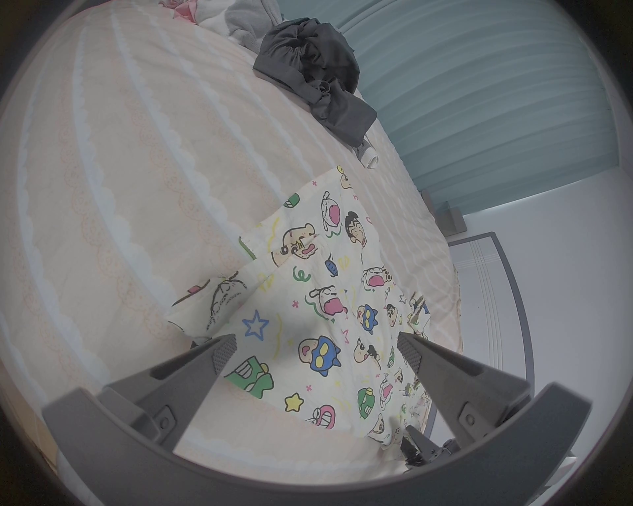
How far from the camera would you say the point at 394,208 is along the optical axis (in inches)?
19.49

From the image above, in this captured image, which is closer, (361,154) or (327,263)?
(327,263)

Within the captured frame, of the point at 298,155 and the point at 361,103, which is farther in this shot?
the point at 361,103

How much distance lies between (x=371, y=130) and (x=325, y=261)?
72.2 cm

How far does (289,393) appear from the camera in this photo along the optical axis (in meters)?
0.14

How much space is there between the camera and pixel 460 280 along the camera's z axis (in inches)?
34.43

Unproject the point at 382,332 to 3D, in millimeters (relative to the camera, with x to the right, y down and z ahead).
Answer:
(115, 138, 270)

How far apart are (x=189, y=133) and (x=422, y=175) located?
1.59m

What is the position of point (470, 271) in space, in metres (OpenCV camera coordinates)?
(0.997, 0.117, 0.865)

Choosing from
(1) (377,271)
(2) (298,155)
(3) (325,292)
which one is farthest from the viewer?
(1) (377,271)

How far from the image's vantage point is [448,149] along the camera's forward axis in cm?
95.9

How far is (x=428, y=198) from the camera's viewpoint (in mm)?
1301

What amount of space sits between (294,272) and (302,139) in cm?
22.1

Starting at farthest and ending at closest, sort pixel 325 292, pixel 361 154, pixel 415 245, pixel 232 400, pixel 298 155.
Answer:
pixel 415 245, pixel 361 154, pixel 298 155, pixel 325 292, pixel 232 400

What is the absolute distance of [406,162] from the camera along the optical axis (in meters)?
1.19

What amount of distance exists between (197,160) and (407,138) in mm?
1433

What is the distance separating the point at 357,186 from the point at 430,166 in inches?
50.01

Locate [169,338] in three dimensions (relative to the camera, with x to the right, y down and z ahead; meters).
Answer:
(-0.104, 0.060, 0.090)

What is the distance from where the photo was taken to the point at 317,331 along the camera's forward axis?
0.18 meters

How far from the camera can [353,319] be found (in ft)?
0.69

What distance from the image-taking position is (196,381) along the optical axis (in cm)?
5.4

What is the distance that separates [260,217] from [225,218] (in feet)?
0.12

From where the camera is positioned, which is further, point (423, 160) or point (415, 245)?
point (423, 160)
